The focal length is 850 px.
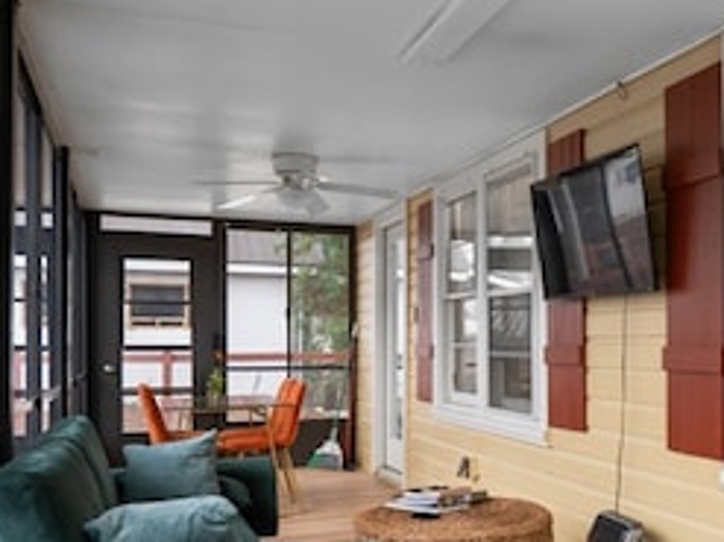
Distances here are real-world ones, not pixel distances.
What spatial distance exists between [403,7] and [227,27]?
754 mm

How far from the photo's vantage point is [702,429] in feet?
11.1

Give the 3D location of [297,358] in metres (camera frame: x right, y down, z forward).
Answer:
(-0.60, 0.92, 8.73)

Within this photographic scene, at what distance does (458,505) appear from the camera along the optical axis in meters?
3.76

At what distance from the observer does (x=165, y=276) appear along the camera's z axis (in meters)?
8.51

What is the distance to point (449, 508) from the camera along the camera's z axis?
373 cm

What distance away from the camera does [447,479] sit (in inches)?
242

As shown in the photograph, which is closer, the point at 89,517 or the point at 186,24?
the point at 89,517

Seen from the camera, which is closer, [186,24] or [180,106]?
[186,24]

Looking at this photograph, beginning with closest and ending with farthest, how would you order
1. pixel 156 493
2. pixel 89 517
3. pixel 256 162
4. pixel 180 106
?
pixel 89 517 → pixel 156 493 → pixel 180 106 → pixel 256 162

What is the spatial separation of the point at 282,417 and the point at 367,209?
2.32 meters

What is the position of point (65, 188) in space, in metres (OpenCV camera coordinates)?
(-1.85, -0.50, 5.88)

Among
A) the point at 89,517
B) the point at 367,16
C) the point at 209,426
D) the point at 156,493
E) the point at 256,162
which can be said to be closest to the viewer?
the point at 89,517

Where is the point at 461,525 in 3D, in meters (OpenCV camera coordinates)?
(0.43, 1.08, 3.46)

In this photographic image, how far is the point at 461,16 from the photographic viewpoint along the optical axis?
3.26 m

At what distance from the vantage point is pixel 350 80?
4285 mm

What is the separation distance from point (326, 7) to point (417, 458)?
4227 millimetres

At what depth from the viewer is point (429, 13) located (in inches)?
132

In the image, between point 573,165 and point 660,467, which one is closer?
point 660,467

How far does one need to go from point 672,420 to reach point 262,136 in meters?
3.07

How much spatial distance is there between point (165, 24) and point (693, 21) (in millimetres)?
2114

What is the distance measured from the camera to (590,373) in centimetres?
432

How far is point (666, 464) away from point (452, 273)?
285 cm
